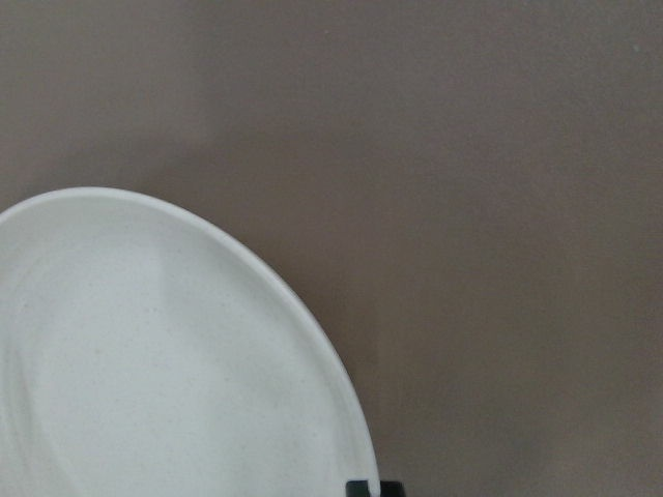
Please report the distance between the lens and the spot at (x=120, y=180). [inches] Looks like 8 inches.
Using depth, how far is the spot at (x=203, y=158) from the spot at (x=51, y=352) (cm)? ~11 centimetres
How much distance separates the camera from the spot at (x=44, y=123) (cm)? The camera is 21 centimetres from the spot at (x=44, y=123).
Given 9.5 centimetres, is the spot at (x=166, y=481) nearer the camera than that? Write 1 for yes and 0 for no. 0
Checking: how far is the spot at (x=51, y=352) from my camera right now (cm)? Depth: 21 centimetres.
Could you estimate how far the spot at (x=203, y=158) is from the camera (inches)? The depth is 8 inches.
